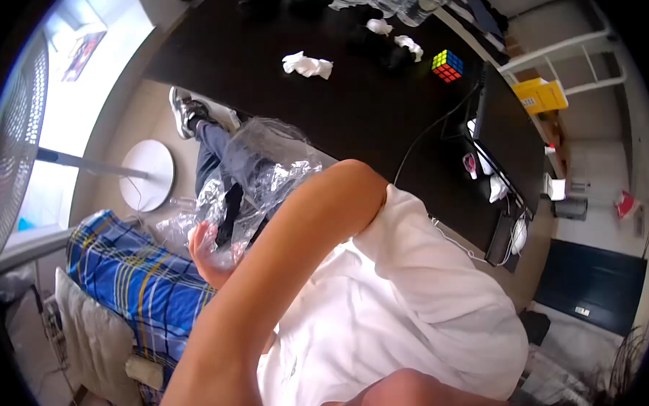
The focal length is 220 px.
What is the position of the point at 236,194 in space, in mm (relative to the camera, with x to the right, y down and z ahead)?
(-185, -19, 450)

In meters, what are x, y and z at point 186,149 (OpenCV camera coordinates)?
(-0.638, -0.259, 0.874)

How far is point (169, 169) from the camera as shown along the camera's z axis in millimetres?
839

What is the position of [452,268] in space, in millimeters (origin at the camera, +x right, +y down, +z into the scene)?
(120, 59, 178)

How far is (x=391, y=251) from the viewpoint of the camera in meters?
0.207

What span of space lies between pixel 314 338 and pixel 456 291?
273mm

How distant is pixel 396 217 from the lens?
213 mm

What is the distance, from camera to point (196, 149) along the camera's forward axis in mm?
867

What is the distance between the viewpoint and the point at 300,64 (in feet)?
1.090

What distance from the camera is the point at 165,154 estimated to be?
82.1cm

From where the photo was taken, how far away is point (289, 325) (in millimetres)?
394

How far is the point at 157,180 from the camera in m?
0.819

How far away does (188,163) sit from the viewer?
2.909ft
